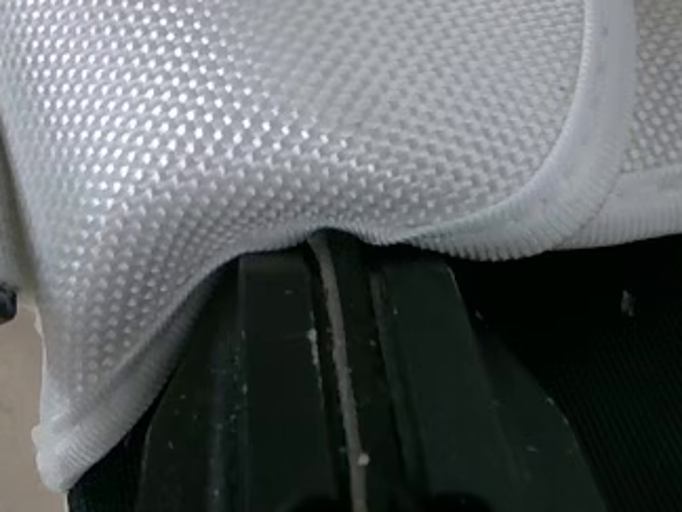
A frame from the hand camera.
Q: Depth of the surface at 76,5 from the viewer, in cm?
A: 8.0 cm.
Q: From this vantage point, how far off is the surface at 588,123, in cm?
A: 8.4 cm.
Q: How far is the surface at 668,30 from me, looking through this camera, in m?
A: 0.097 m.
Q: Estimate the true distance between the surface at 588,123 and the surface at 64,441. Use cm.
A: 6.4 cm.
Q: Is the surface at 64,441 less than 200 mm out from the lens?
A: Yep.
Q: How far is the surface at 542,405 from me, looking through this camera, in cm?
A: 6.7 cm.
